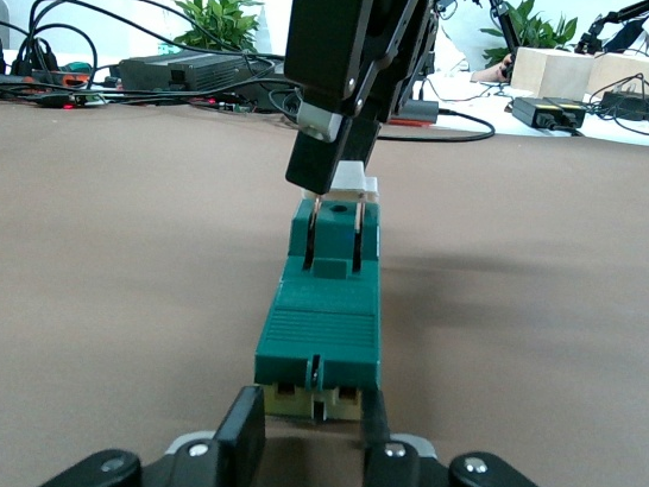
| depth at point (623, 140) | 639 mm |
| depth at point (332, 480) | 145 mm |
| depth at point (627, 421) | 168 mm |
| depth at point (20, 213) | 330 mm |
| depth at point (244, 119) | 635 mm |
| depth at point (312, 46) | 167 mm |
